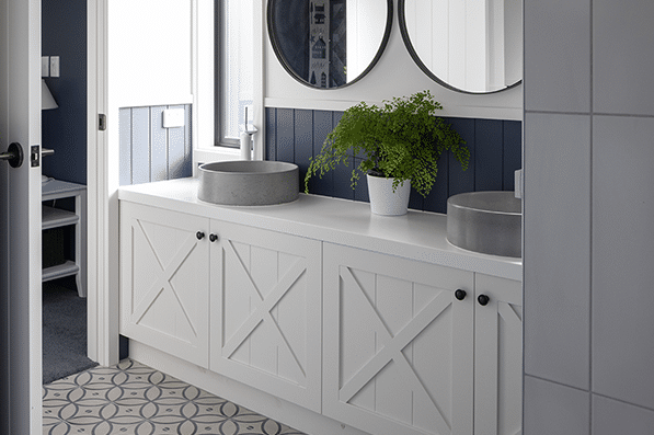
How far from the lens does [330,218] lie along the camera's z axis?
9.17ft

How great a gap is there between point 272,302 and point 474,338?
0.79m

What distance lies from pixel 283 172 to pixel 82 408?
1158mm

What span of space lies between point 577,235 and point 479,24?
1.75 m

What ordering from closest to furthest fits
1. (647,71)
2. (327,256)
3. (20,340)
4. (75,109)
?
(647,71), (20,340), (327,256), (75,109)

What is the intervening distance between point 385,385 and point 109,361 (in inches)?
56.5

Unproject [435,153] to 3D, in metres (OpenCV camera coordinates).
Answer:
(0.36, -0.22, 2.80)

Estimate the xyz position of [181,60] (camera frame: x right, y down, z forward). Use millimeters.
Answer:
(-645, -693, 3580)

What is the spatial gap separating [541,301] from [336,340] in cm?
159

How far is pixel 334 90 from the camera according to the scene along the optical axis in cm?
314

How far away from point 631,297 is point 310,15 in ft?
7.74

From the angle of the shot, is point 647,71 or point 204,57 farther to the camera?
point 204,57

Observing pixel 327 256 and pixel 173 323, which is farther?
pixel 173 323

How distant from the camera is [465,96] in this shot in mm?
2774

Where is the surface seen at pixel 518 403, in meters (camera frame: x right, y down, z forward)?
(0.50, 0.49, 2.25)

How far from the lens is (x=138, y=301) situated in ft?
11.1

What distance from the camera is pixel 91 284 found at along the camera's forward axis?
3.51 meters

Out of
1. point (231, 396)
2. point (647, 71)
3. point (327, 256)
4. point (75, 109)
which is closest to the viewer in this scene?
point (647, 71)

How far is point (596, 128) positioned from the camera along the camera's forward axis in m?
1.05

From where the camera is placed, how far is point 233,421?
9.85 feet

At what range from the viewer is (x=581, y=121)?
1064mm

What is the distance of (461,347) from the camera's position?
2.37m
